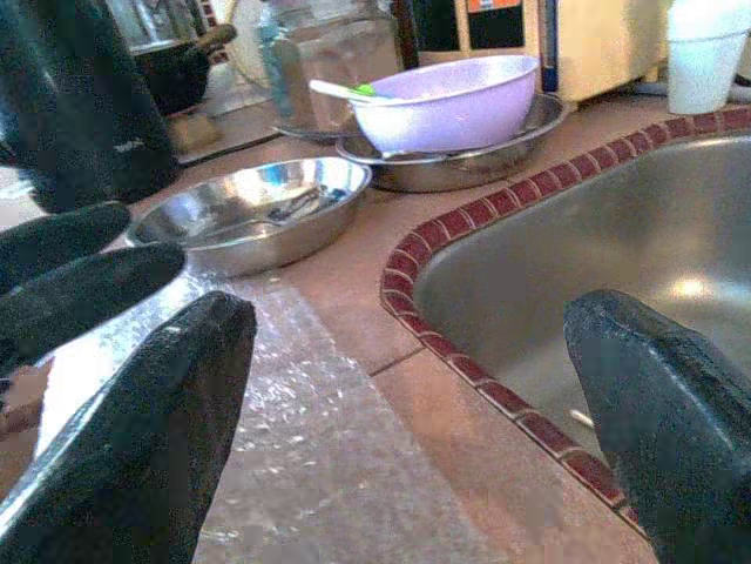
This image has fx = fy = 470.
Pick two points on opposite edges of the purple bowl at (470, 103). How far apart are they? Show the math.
Real span ~ 12.6 cm
Edges: (358, 122), (532, 93)
Apparent span = sqrt((532 - 358)**2 + (122 - 93)**2) = 176 px
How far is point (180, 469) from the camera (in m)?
0.064
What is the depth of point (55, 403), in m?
0.212
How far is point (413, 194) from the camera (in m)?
0.338
